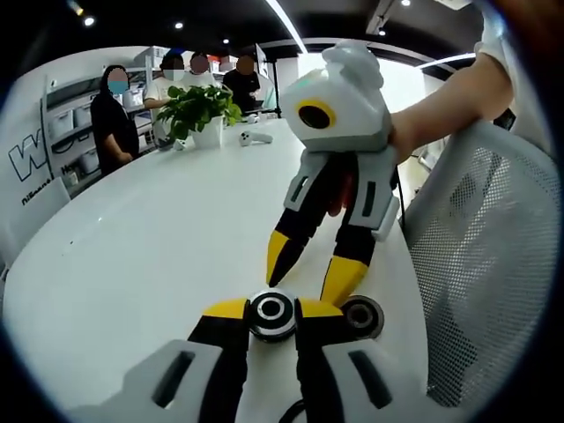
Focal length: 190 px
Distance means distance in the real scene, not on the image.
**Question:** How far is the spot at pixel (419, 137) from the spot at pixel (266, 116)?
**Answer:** My estimate is 2031 mm.

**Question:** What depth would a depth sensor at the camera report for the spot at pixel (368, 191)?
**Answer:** It's roughly 118 mm from the lens.

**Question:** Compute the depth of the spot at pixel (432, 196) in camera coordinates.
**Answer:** Estimated at 182 mm.

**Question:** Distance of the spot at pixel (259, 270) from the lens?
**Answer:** It's roughly 178 mm from the lens.

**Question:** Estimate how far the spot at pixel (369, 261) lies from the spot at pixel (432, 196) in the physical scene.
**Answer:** About 169 mm.

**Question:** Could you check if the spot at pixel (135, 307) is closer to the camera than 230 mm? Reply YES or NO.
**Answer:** YES

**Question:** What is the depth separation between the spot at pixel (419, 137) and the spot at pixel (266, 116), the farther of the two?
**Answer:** Approximately 1739 mm.

